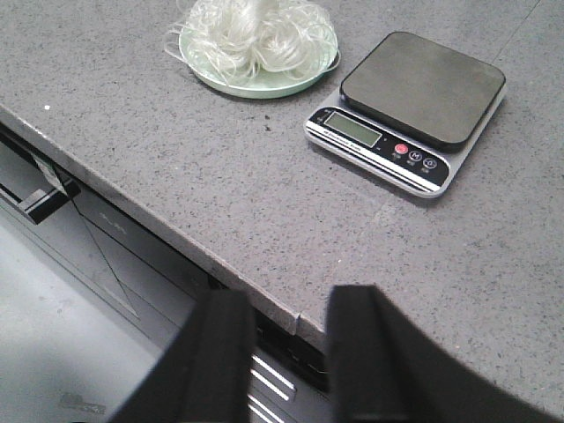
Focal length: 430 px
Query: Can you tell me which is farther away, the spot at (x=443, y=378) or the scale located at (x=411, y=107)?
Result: the scale located at (x=411, y=107)
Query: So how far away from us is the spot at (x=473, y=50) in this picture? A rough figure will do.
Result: roughly 55 centimetres
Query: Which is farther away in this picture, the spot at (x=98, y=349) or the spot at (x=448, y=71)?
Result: the spot at (x=98, y=349)
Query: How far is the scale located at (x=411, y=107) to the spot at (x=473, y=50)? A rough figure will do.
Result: roughly 20 centimetres
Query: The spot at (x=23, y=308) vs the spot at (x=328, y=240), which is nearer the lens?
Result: the spot at (x=328, y=240)
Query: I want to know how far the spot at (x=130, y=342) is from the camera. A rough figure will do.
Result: roughly 115 centimetres
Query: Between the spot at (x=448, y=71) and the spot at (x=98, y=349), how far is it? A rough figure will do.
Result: roughly 108 centimetres
